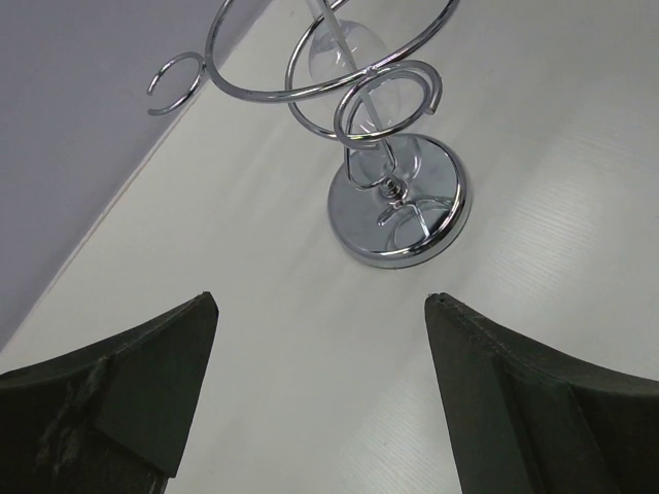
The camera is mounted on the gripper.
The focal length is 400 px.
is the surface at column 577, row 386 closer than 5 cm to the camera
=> No.
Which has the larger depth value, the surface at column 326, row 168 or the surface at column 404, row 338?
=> The surface at column 326, row 168.
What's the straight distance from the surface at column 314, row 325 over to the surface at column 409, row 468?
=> Around 15.4 cm.
